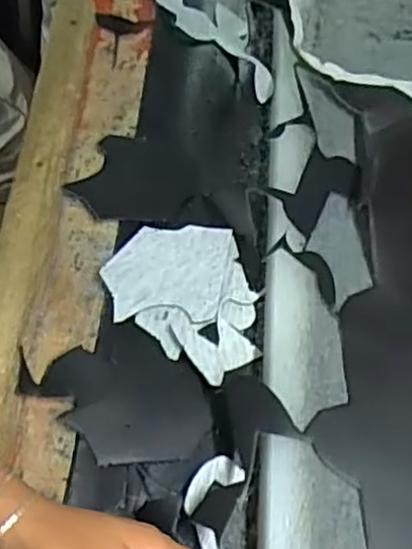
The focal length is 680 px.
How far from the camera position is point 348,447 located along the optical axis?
51.0 cm

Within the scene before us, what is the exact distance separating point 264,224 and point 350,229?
8.3 centimetres

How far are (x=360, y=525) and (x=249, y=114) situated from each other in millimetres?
439

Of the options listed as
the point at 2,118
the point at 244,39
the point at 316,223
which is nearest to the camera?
the point at 316,223

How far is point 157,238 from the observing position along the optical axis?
62.5 centimetres

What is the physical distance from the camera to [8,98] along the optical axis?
1596 millimetres

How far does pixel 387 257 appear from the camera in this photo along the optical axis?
2.018 feet

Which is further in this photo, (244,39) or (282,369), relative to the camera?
(244,39)

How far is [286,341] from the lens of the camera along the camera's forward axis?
55.2cm

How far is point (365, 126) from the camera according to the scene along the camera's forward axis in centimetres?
69.7

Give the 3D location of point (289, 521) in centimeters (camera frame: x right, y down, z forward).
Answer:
(5.9, 17.4, 46.7)

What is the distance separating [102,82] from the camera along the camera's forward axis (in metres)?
0.728

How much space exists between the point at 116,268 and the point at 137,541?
275 mm

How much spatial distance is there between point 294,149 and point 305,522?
359 mm

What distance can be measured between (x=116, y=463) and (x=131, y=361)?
0.089 m

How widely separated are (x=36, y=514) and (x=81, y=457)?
0.442 feet

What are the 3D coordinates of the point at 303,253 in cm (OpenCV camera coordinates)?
(8.3, -1.6, 60.8)

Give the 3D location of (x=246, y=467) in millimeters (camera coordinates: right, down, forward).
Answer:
(30, 145, 498)

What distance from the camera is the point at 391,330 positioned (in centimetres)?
56.7

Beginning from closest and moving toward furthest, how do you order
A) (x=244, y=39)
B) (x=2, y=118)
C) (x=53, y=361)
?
(x=53, y=361), (x=244, y=39), (x=2, y=118)

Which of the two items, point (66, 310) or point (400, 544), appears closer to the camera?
point (400, 544)

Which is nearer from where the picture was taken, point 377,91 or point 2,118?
point 377,91

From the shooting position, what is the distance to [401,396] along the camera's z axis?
537 mm
